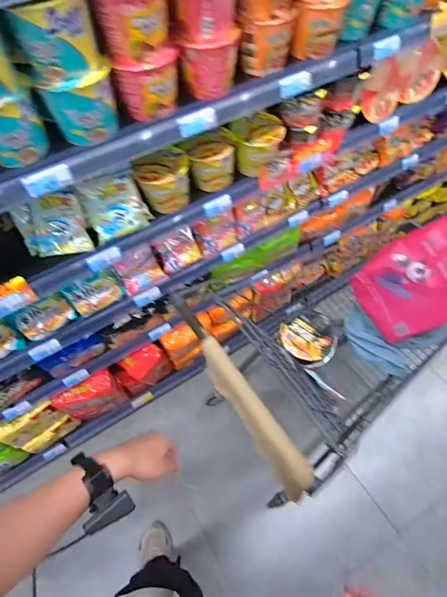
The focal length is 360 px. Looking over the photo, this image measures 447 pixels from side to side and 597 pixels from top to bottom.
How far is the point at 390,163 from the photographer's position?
1320 mm

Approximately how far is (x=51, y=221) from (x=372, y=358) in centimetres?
107.0

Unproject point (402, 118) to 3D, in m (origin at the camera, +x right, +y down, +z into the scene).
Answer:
(0.592, -0.594, 1.187)

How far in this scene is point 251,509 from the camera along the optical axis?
1.355m

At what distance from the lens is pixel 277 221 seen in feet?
3.975

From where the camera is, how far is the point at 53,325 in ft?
3.270

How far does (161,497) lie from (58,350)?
0.710 m

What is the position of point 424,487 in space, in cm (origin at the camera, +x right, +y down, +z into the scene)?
(80.4, 75.7, 143.9)

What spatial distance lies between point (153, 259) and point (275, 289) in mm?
597

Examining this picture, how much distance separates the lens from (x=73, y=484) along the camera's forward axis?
470mm

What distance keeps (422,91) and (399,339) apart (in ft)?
2.585

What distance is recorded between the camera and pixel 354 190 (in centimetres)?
133.6

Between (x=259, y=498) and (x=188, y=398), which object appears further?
(x=188, y=398)

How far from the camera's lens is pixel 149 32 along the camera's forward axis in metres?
0.600

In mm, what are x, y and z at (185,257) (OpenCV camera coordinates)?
(-116, -126, 1096)

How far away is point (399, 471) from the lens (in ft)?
4.840

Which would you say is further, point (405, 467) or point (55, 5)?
point (405, 467)

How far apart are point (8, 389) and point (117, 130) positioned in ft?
2.687

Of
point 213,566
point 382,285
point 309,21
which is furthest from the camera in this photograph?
point 213,566

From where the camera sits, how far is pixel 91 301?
99.2 cm

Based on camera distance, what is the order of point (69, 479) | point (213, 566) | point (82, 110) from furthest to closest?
point (213, 566) → point (82, 110) → point (69, 479)

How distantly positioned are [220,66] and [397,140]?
2.744ft

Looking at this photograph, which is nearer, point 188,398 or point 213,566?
point 213,566
